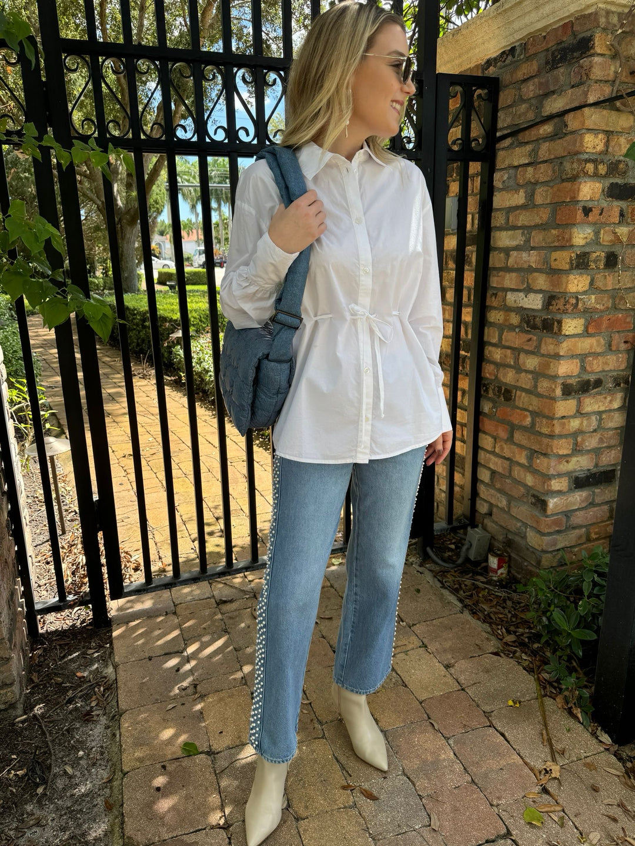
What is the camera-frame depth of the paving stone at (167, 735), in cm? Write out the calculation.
Edges: (121, 743), (204, 722)
Real size across the line of sight ≈ 27.6 cm
Size in pixels = √((204 - 121)² + (743 - 722)²) = 86 px
Focal length ≈ 620 px
Depth = focal length × real size / size in pixels = 620 × 27.6 / 86 = 199.0 cm
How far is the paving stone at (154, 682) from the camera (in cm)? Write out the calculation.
Edges: (117, 690), (192, 671)
Real size across the line of sight ≈ 27.9 cm
Size in pixels = √((192 - 117)² + (690 - 671)²) = 77 px
Depth = focal length × real size / size in pixels = 620 × 27.9 / 77 = 224.6 cm
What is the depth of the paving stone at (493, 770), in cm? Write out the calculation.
Edges: (470, 731), (519, 798)
Real size across the line of sight ≈ 25.0 cm
Size in pixels = √((519 - 470)² + (798 - 731)²) = 83 px
Depth = focal length × real size / size in pixels = 620 × 25.0 / 83 = 186.7 cm
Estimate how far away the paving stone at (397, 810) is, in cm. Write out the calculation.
Edges: (361, 814), (418, 796)
Real size across the line of sight ≈ 16.7 cm
Size in pixels = √((418 - 361)² + (814 - 796)²) = 60 px
Depth = focal length × real size / size in pixels = 620 × 16.7 / 60 = 172.6 cm
